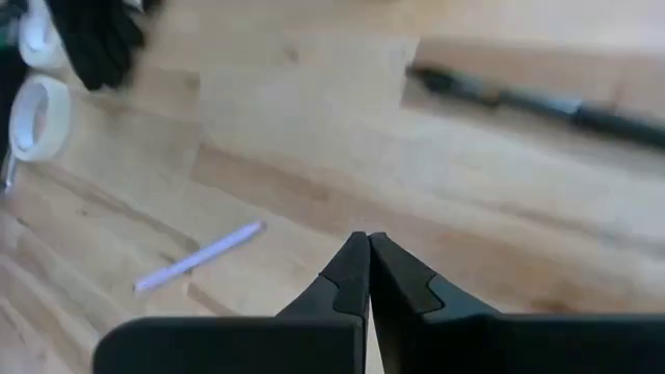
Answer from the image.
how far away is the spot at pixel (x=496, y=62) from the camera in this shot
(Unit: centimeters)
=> 17.9 centimeters
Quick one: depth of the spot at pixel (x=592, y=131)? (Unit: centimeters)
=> 15.6 centimeters
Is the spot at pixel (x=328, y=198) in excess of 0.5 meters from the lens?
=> no
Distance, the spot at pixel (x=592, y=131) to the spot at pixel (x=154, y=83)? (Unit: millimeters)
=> 341 millimeters
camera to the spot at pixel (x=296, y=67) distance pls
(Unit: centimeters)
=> 24.0 centimeters
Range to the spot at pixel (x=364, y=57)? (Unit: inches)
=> 8.5 inches
